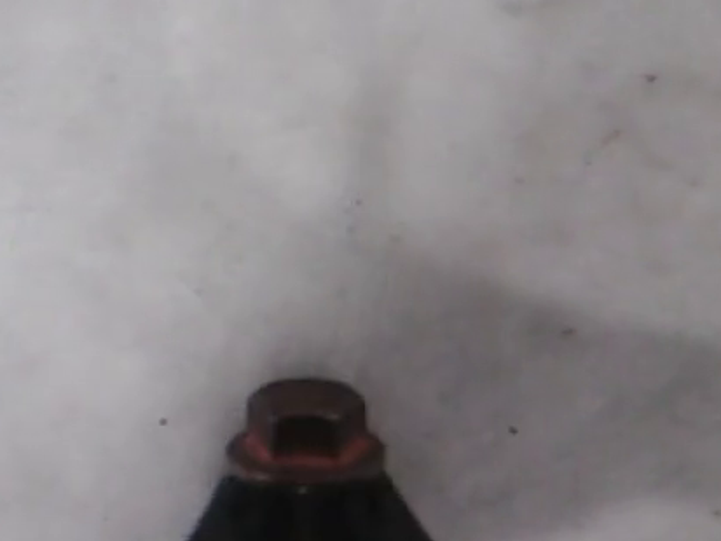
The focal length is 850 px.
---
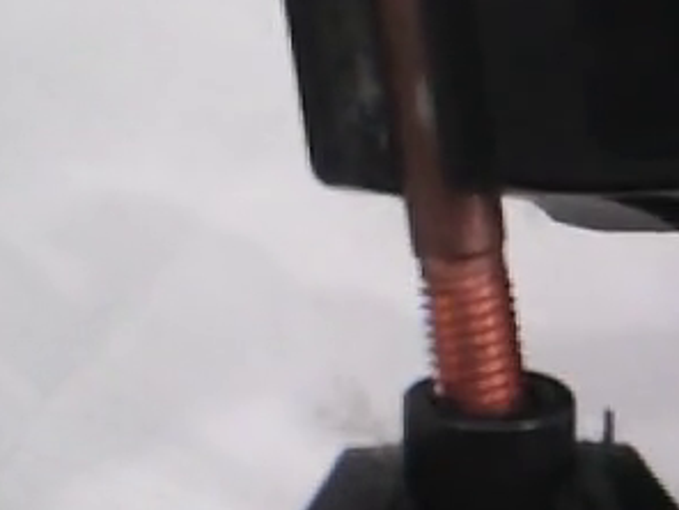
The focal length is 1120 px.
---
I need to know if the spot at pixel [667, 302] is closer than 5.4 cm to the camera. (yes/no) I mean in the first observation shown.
no
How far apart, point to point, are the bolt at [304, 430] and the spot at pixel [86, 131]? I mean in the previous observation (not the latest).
about 4.9 cm
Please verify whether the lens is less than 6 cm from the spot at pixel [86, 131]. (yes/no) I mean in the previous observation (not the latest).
no
